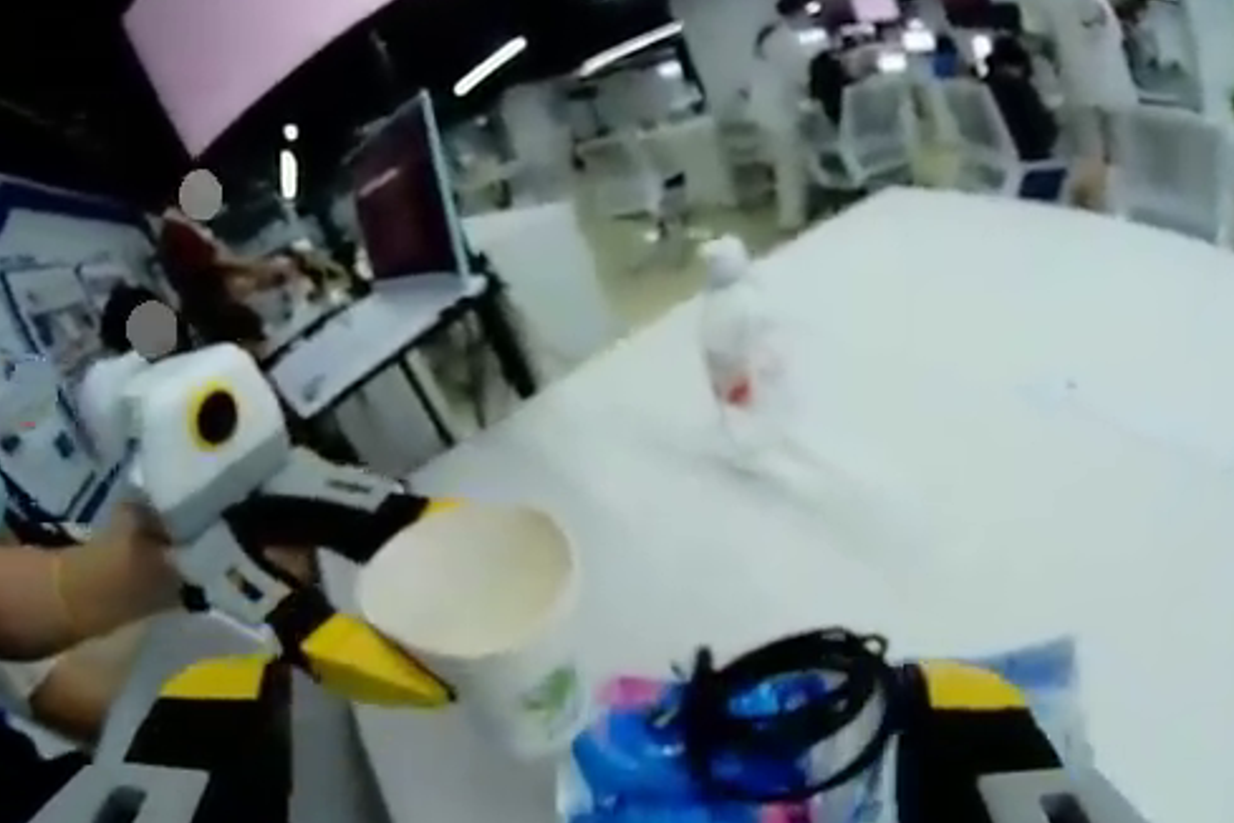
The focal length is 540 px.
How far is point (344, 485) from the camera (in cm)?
21.9
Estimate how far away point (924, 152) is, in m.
2.25
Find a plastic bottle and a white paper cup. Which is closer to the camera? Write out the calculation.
Plastic bottle: at (743, 347), depth ≈ 34.0 cm
White paper cup: at (473, 586), depth ≈ 15.6 cm
Compare the depths: 15.6 < 34.0
Closer: white paper cup
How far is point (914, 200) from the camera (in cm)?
78.3
